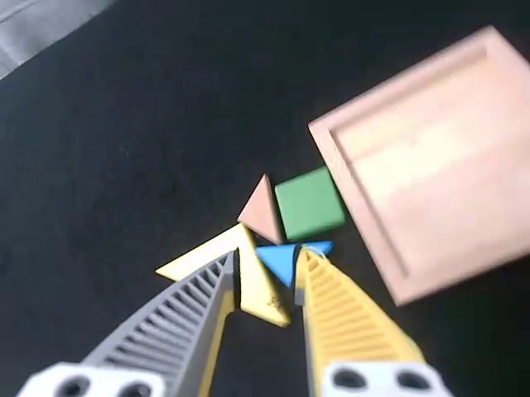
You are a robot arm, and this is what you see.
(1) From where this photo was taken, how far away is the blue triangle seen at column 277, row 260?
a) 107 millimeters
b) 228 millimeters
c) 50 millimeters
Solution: b) 228 millimeters
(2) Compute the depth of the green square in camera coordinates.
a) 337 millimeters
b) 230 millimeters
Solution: b) 230 millimeters
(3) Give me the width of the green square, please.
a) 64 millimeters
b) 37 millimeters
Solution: b) 37 millimeters
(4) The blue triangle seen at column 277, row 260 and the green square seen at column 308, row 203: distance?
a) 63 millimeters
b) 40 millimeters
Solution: b) 40 millimeters
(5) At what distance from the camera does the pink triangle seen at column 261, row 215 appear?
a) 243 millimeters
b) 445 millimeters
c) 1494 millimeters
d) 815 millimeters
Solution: a) 243 millimeters
